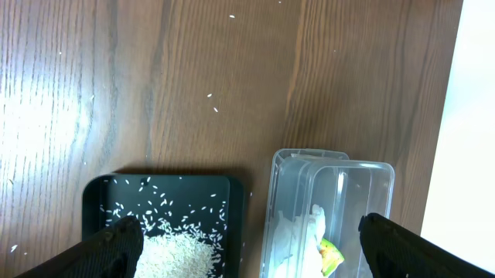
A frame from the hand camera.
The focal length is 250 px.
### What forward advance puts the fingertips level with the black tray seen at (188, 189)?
The black tray seen at (188, 189) is 21.1 centimetres ahead.

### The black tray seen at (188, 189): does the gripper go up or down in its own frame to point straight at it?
For pointing at the black tray seen at (188, 189), the required vertical shift in the end effector's frame is down.

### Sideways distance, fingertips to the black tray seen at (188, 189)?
My estimate is 8.4 centimetres to the left.

